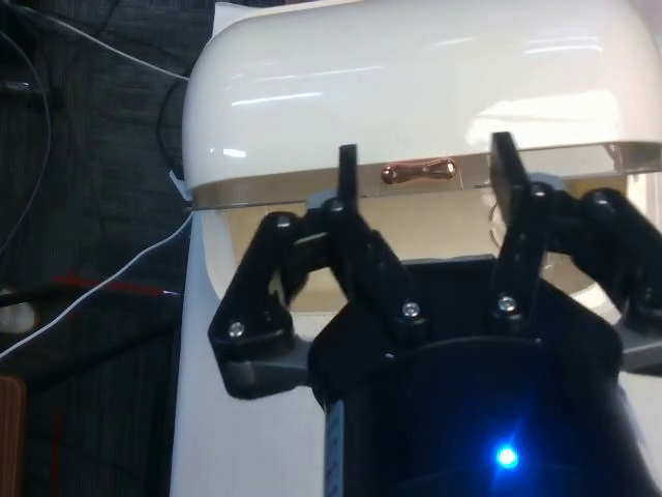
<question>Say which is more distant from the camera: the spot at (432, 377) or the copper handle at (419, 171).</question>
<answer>The copper handle at (419, 171)</answer>
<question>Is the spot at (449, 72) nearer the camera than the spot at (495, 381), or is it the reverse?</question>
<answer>The spot at (495, 381)</answer>
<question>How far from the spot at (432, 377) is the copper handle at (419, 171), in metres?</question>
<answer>0.261m</answer>
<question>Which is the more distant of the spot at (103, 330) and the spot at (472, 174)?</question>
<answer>The spot at (103, 330)</answer>
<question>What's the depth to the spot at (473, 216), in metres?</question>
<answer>0.599m</answer>
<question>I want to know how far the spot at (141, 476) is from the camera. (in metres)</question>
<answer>1.549m</answer>
